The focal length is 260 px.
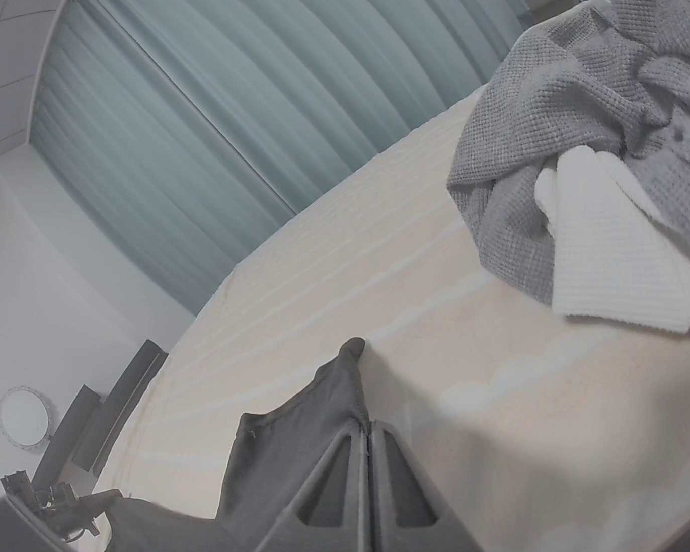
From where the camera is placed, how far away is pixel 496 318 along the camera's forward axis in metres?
0.132

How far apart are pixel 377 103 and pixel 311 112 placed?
323 millimetres

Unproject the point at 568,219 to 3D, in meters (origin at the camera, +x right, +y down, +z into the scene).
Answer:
(0.099, -0.027, 0.092)

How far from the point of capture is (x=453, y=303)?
163 mm

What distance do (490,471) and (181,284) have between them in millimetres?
2474

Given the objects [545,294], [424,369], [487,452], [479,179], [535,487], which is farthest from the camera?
[479,179]

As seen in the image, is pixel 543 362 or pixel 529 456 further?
pixel 543 362

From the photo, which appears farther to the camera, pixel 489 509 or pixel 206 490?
pixel 206 490

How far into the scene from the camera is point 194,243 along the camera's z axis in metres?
1.779

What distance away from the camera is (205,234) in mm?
1710

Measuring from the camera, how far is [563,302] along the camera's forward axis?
0.088 metres

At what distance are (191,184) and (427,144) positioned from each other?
1523 millimetres

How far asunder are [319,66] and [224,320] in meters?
1.179

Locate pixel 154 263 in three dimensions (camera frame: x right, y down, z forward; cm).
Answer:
(-163.9, -12.1, 197.8)

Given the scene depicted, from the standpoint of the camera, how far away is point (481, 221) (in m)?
0.163

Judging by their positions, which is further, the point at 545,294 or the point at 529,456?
the point at 545,294

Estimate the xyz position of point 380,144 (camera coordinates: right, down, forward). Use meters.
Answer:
(0.168, -0.651, 1.211)

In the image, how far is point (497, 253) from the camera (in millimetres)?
137

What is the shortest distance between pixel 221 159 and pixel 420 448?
166.2 centimetres

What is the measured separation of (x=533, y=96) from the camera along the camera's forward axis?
0.100m

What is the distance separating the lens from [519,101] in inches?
4.37

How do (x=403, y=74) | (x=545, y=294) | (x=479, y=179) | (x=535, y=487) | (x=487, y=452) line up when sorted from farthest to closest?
(x=403, y=74) → (x=479, y=179) → (x=545, y=294) → (x=487, y=452) → (x=535, y=487)

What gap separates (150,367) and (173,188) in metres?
1.405
